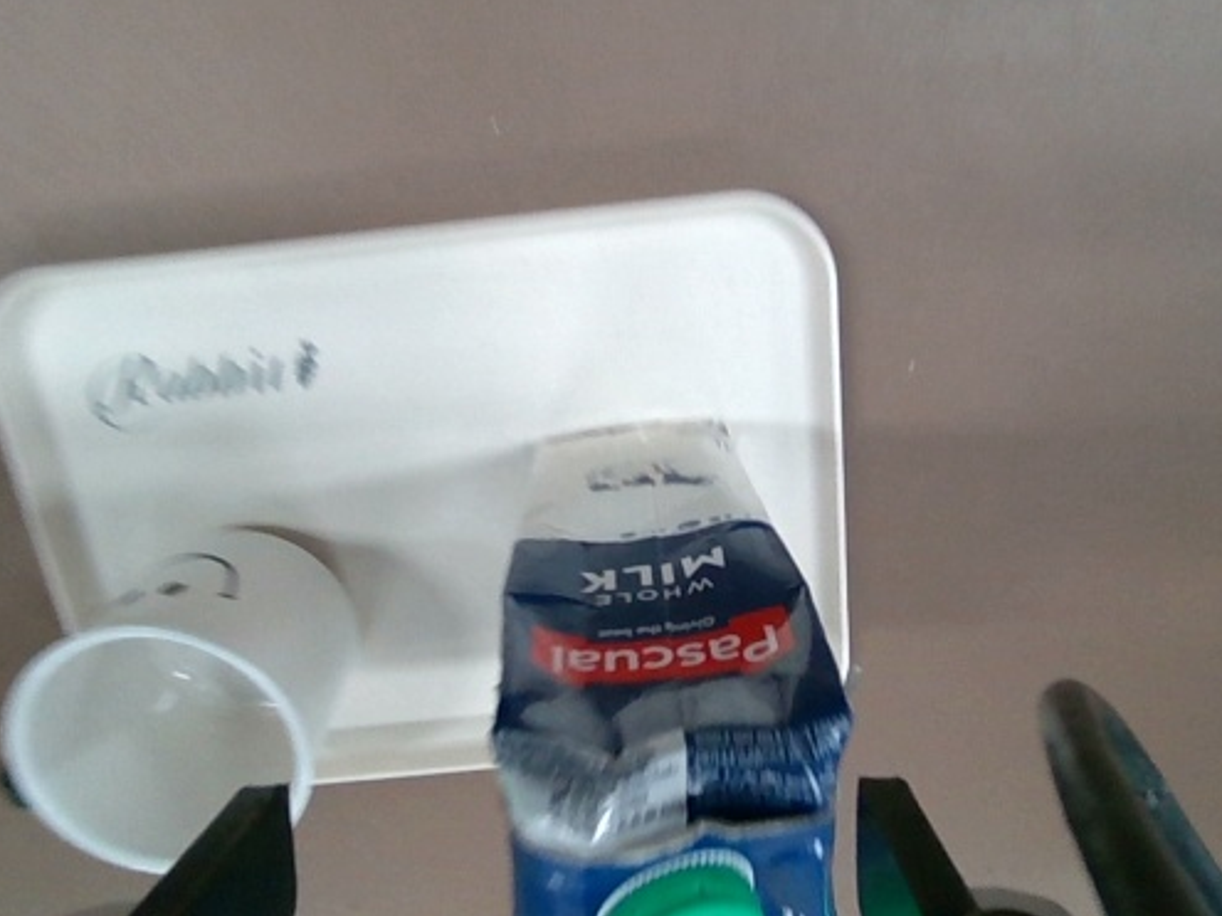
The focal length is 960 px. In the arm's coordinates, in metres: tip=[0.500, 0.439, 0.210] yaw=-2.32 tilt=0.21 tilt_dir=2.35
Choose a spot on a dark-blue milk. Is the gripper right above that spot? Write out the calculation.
Dark-blue milk: pixel (672, 692)
Going straight down, the gripper lands at: (578, 756)
Gap right in the picture ≈ 0.018 m
Gap up in the picture ≈ 0.003 m
Picture right, in the arm's axes = (cos(yaw), sin(yaw)) = (cos(-2.32), sin(-2.32)) = (-0.681, -0.732)
Picture up, in the arm's axes = (-sin(yaw), cos(yaw)) = (0.732, -0.681)
Move = gap right · picture right + gap up · picture up = 0.018 · (-0.681, -0.732) + 0.003 · (0.732, -0.681) = (-0.010, -0.015) m
Target = tip + move = (0.500, 0.439) + (-0.010, -0.015) = (0.490, 0.424) m
Distance to move = √((-0.010)² + (-0.015)²) = 0.018 m
Lined up (within 0.02 m)? 0.018 < 0.02, so yes
